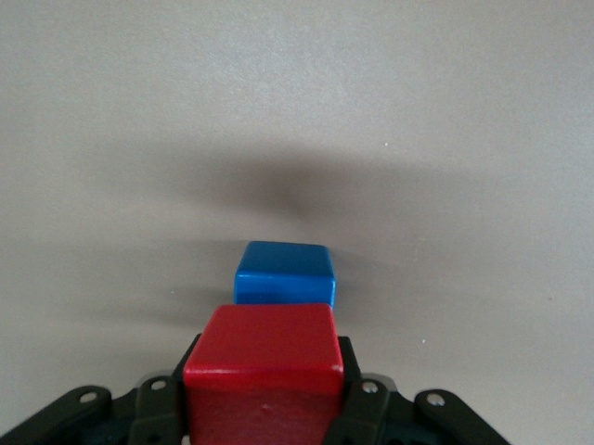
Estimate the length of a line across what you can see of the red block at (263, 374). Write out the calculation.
True span ~ 5.1 cm
Edge pixels: (184, 374), (342, 374)
Span in the image = 342 - 184 = 158 px
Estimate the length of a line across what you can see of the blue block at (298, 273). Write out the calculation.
True span ~ 4.8 cm
Edge pixels: (236, 272), (333, 275)
Span in the image = sqrt((333 - 236)**2 + (275 - 272)**2) = 97 px
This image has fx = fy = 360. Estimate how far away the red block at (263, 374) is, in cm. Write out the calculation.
Depth = focal length * true span / span in the image = 360 * 5.1 / 158 = 11.6 cm
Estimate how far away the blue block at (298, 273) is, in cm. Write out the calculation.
Depth = focal length * true span / span in the image = 360 * 4.8 / 97 = 17.8 cm
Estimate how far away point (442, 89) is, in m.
0.20
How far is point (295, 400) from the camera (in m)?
0.12
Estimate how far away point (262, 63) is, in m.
0.19
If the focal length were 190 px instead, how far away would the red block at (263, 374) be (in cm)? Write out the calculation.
Depth = focal length * true span / span in the image = 190 * 5.1 / 158 = 6.1 cm
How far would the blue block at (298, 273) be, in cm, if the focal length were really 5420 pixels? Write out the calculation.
Depth = focal length * true span / span in the image = 5420 * 4.8 / 97 = 268.2 cm
